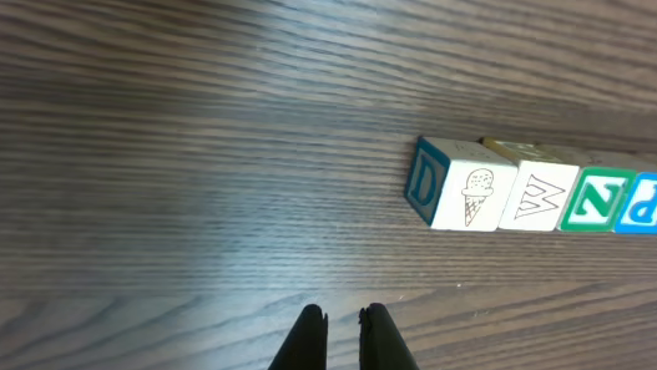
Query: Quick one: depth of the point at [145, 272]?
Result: 0.17 metres.
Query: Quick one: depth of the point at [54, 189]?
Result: 0.15 metres.
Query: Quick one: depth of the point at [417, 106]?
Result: 0.17 metres.
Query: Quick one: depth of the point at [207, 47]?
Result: 0.14 metres.
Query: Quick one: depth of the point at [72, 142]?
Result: 0.15 metres.
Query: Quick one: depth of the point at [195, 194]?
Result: 0.16 metres.
